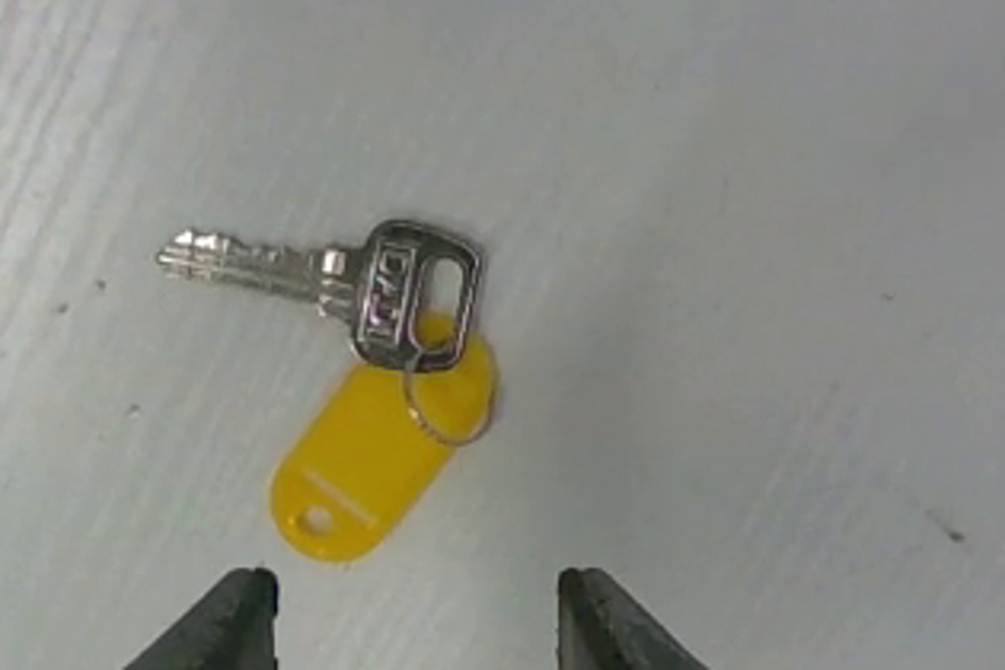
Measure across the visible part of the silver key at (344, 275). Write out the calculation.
Actual size ≈ 4.4 cm
Edge pixels: (216, 233), (470, 318)
Size in pixels = √((470 - 216)² + (318 - 233)²) = 268 px
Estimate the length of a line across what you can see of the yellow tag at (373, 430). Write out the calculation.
Actual size ≈ 2.2 cm
Edge pixels: (334, 396), (430, 479)
Size in pixels = √((430 - 334)² + (479 - 396)²) = 127 px
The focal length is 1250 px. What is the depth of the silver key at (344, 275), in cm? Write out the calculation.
Depth = focal length · actual size / size in pixels = 1250 · 4.4 / 268 = 20.5 cm
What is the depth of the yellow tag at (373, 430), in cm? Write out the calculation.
Depth = focal length · actual size / size in pixels = 1250 · 2.2 / 127 = 21.7 cm
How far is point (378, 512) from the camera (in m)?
0.218
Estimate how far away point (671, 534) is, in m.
0.219
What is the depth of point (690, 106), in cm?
19.9
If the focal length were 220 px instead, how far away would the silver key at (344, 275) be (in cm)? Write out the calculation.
Depth = focal length · actual size / size in pixels = 220 · 4.4 / 268 = 3.6 cm
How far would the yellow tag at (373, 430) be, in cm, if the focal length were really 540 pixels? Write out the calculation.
Depth = focal length · actual size / size in pixels = 540 · 2.2 / 127 = 9.4 cm
